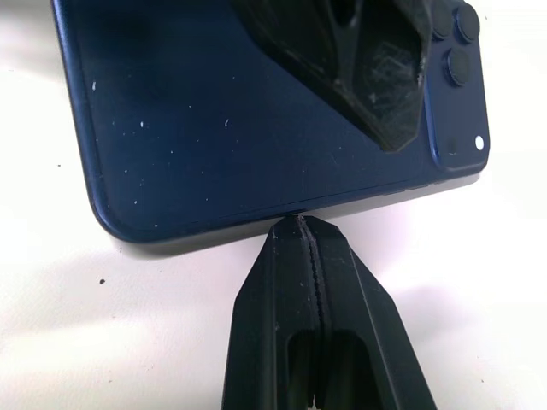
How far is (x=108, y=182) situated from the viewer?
0.259 ft

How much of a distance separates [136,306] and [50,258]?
0.026 meters

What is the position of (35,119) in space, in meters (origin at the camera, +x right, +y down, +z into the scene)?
(-0.065, -0.024, 0.093)

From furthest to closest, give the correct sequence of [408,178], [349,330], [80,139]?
[408,178]
[80,139]
[349,330]

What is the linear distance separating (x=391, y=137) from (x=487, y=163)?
0.122 m

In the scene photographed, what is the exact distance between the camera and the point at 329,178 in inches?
3.95

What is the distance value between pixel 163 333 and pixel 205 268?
0.069 ft

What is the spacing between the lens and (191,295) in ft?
0.319

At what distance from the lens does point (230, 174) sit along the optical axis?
0.292 feet

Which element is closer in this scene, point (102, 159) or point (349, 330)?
point (349, 330)

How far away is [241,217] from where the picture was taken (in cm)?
9.0

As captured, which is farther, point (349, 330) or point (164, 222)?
point (164, 222)

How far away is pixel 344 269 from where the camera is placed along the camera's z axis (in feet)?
0.224

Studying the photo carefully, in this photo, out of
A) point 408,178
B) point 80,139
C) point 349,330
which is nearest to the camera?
point 349,330

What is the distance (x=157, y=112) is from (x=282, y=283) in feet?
0.171

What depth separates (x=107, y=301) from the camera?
9.1 cm

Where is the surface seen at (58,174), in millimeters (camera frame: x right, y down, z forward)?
(-59, -8, 93)

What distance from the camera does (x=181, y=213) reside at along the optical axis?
0.084 metres

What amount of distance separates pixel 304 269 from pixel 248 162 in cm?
3.6

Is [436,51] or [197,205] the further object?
[436,51]

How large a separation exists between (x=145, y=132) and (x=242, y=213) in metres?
0.031

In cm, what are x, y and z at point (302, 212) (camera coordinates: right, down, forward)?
(1.0, 0.2, 10.0)

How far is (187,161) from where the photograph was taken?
0.280 feet
